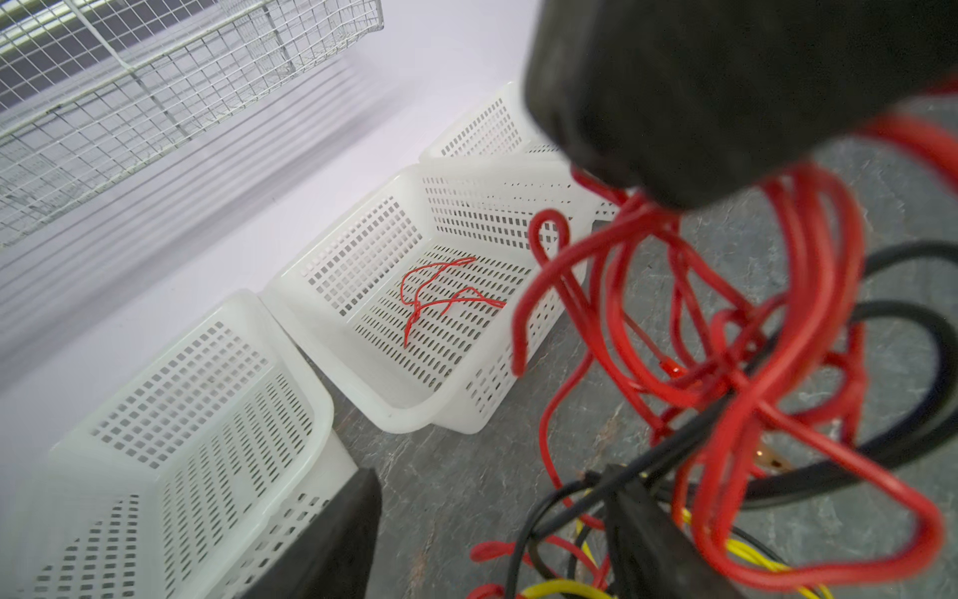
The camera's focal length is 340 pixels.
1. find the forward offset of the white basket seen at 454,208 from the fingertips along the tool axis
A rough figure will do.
approx. 16 in
